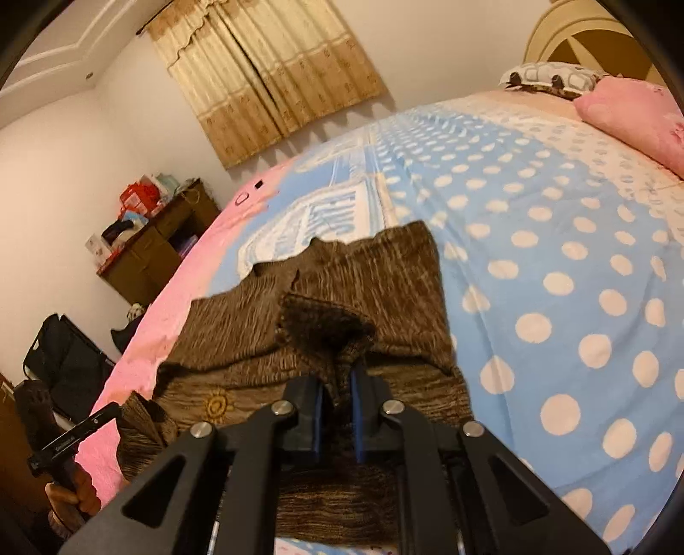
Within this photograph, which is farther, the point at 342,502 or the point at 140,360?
the point at 140,360

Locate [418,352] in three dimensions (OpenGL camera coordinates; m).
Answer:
(0.063, -0.046, -0.185)

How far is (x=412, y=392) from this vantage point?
6.86 inches

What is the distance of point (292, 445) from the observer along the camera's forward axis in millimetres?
64

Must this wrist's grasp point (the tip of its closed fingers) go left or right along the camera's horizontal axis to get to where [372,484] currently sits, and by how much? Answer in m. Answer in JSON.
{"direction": "right", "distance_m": 0.021}

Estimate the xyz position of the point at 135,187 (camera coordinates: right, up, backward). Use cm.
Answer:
(-171.7, 90.0, -163.9)

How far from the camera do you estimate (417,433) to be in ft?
0.204

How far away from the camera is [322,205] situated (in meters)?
0.509

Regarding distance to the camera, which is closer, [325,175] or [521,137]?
[521,137]

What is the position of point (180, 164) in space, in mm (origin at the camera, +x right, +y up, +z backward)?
(-1472, 1218, -1978)

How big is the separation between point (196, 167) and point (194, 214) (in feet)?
1.663

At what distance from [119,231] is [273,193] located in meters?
1.527

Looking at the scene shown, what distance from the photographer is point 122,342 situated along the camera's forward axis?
141.1 cm

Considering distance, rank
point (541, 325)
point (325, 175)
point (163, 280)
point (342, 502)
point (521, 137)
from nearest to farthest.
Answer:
1. point (342, 502)
2. point (541, 325)
3. point (521, 137)
4. point (325, 175)
5. point (163, 280)

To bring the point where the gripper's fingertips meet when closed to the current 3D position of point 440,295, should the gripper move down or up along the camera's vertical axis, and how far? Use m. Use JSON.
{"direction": "up", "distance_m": 0.033}

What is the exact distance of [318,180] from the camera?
26.52 inches

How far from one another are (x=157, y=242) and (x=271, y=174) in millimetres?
1068

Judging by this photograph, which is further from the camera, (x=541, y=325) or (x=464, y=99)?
(x=464, y=99)

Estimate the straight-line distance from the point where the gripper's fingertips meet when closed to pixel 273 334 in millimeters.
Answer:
168

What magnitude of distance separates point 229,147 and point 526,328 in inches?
92.50

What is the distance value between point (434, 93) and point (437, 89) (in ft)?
0.158

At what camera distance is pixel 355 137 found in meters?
0.950

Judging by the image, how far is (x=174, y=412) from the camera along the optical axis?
0.272m

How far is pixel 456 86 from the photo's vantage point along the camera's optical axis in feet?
4.598

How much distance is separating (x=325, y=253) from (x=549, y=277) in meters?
0.266

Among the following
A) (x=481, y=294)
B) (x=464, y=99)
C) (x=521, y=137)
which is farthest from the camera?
(x=464, y=99)

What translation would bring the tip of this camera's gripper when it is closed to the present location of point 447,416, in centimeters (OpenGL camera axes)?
(7.4, -4.7, -1.8)
